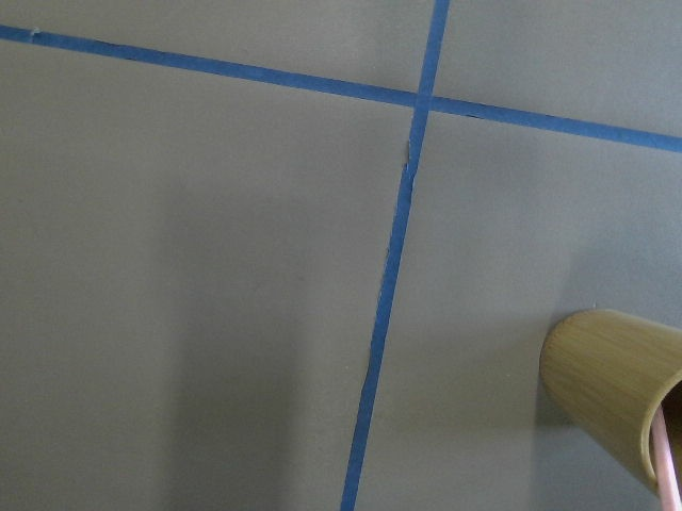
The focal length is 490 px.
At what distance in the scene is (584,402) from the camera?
0.281 meters

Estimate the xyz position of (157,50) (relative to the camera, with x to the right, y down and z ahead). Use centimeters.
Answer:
(-13.2, -14.5, 35.1)

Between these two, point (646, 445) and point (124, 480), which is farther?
point (124, 480)

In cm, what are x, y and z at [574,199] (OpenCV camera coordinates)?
(16.3, -3.8, 34.5)

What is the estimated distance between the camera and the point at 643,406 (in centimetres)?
22.7

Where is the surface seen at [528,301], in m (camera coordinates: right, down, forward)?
(0.131, 0.034, 0.348)

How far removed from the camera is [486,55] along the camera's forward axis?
345 millimetres

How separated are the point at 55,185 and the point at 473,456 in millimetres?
358

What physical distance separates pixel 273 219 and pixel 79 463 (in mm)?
229

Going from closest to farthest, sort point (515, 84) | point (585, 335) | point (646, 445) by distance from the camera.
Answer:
point (646, 445)
point (585, 335)
point (515, 84)

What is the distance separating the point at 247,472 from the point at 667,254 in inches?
13.22

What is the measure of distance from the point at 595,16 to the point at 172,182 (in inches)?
12.58

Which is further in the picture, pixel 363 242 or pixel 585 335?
pixel 363 242

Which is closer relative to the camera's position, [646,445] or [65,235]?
[646,445]

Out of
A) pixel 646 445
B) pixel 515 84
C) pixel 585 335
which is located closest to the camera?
pixel 646 445

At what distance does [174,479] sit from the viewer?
0.358m

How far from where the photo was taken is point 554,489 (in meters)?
0.350

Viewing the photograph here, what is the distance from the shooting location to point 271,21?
0.348m

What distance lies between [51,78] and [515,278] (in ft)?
1.187

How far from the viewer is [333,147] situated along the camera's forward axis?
1.147 feet

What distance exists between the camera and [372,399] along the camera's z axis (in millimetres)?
353

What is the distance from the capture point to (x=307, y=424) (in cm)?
35.5

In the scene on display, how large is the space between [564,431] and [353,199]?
0.223 metres
